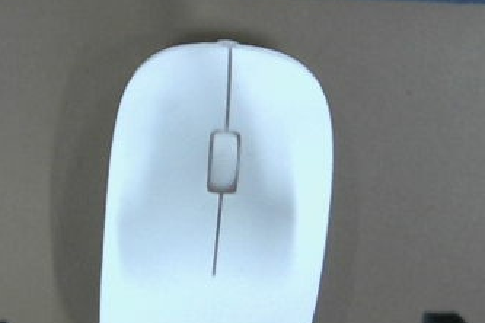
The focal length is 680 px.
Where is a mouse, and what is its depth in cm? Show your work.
Pixel: (222, 147)
Endpoints: (106, 215), (326, 232)
Size in the image = sqrt((326 - 106)**2 + (232 - 215)**2) = 221 px
Actual size ~ 5.7 cm
Distance = focal length * actual size / size in the image = 680 * 5.7 / 221 = 17.5 cm
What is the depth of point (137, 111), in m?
0.17
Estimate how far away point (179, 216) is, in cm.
17.3
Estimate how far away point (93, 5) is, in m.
0.18
